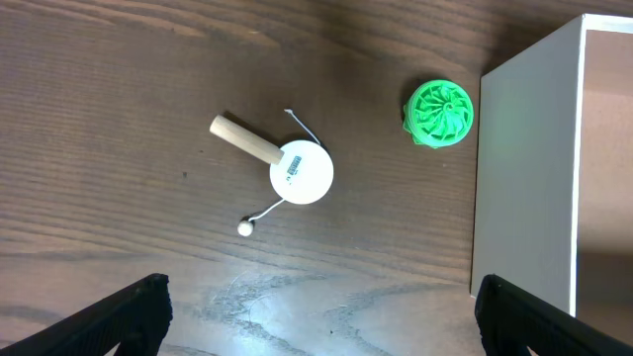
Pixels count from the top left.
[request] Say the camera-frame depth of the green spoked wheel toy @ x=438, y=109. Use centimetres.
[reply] I'd estimate 24 centimetres.
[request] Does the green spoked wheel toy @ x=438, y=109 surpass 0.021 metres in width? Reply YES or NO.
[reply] YES
